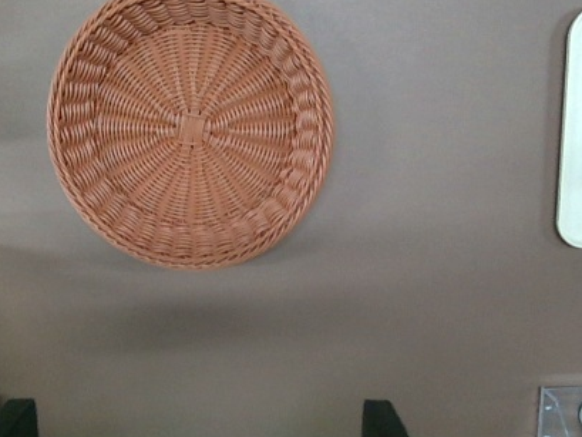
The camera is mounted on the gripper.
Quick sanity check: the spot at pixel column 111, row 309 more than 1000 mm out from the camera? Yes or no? no
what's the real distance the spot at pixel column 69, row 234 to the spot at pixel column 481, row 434 57.0 cm
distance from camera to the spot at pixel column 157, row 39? 57.5 cm
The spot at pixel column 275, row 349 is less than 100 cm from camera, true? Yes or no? yes
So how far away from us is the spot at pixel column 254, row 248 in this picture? 58.5 cm
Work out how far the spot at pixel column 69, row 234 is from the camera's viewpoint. 62.5 cm
